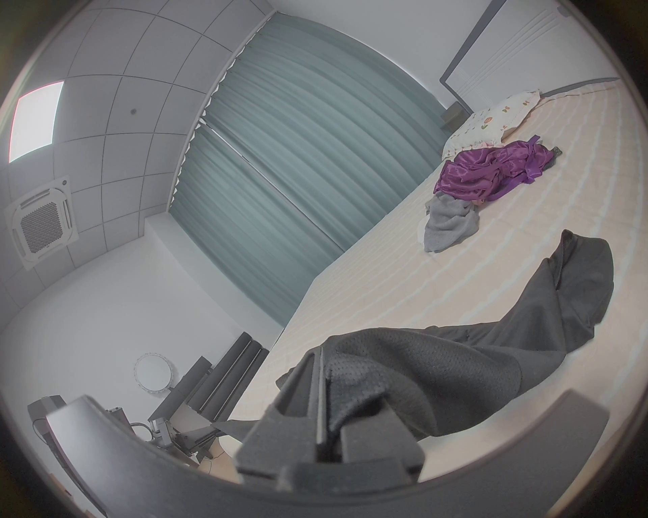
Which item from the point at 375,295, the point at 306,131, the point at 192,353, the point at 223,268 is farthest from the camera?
the point at 223,268

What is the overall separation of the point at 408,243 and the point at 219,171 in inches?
88.68

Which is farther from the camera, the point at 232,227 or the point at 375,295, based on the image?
the point at 232,227

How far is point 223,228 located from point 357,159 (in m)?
1.882

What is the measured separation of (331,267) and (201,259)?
7.001 feet

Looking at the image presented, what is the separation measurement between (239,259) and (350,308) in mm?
2131

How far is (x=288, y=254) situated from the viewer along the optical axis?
2.055 metres

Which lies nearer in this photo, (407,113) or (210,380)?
(407,113)

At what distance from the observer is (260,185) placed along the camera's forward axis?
5.861ft

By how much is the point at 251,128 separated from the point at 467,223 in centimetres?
209.6

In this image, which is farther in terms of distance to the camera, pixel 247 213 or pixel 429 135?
pixel 247 213

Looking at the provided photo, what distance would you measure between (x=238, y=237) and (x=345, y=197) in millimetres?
1466

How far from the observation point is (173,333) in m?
1.774

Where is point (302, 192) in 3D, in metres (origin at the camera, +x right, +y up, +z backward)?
(-0.215, 0.679, -1.708)

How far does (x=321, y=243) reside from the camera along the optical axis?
1.888 meters

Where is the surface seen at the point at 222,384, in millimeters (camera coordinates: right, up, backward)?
(-1160, -1429, -1567)

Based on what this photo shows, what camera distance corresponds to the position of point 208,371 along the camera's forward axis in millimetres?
1615

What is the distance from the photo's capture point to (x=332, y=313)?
27.21 inches

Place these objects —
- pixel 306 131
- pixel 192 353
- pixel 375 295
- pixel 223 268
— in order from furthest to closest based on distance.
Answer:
pixel 223 268 → pixel 192 353 → pixel 306 131 → pixel 375 295

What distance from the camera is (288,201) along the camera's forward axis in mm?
1784

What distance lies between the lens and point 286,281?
2.244 metres

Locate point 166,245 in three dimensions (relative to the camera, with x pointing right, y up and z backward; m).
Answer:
(-2.341, 0.216, -2.054)

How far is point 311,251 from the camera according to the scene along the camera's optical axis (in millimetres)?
1963
